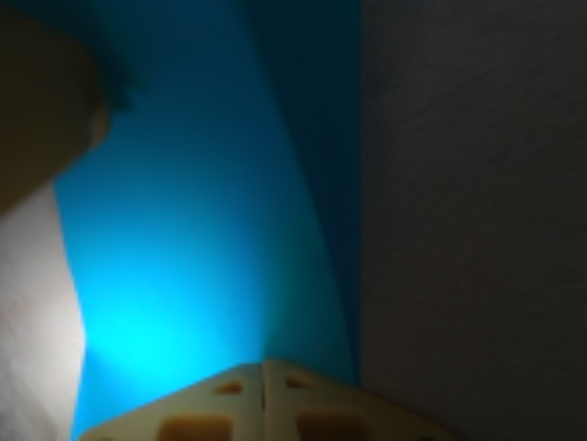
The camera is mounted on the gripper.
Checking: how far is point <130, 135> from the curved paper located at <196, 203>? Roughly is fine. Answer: 2 centimetres
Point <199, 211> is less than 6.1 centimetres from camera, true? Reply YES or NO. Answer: NO
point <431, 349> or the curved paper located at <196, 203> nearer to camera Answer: point <431, 349>
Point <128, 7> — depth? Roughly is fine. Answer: 8 centimetres
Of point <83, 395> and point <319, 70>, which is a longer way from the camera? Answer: point <83, 395>
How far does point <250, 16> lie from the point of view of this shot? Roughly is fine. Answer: 6 centimetres
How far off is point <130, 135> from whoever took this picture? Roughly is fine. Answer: 9 centimetres
